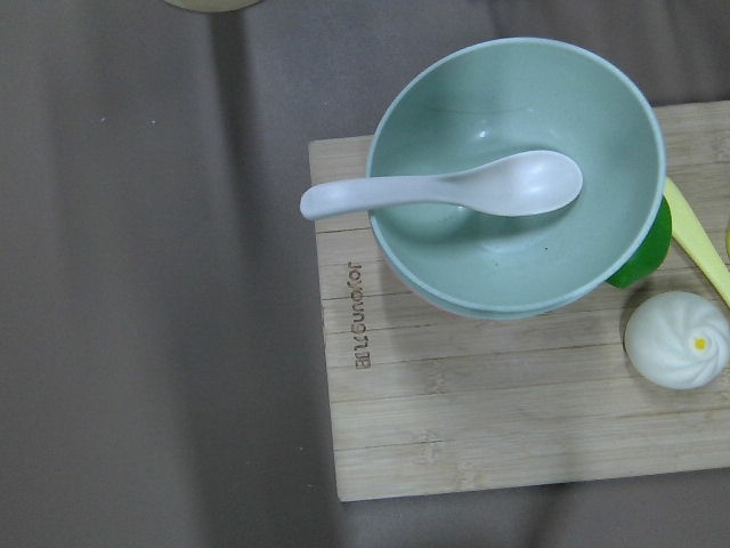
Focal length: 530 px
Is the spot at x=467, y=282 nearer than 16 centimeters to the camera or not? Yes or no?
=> no
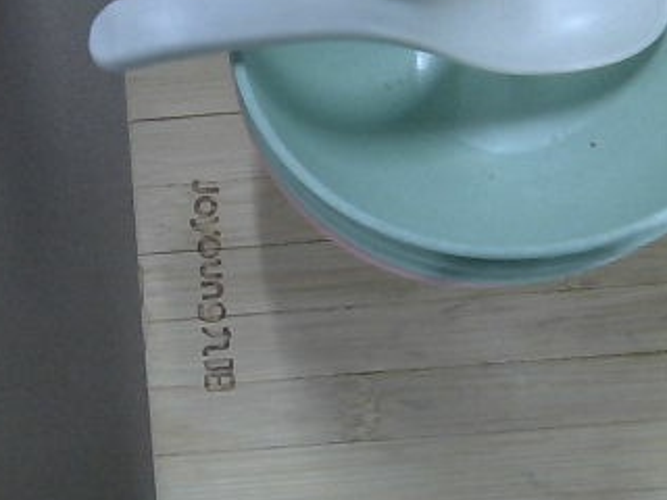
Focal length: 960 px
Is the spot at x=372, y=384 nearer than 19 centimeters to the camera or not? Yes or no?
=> no
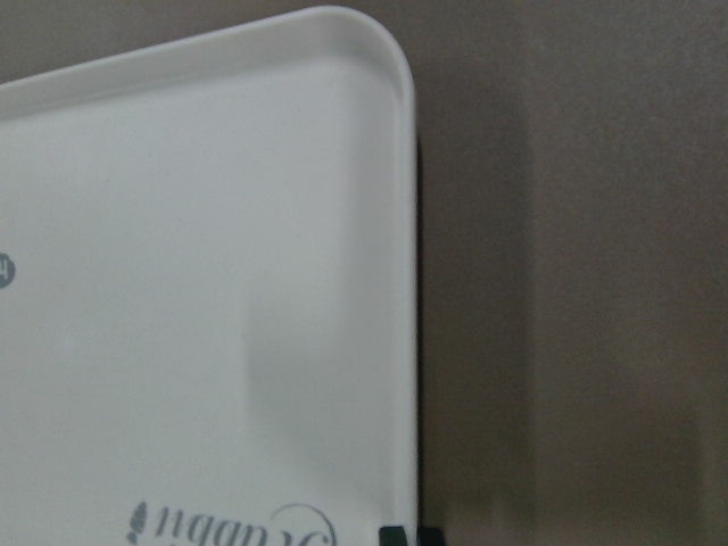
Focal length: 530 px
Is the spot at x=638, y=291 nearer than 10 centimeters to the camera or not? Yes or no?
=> no
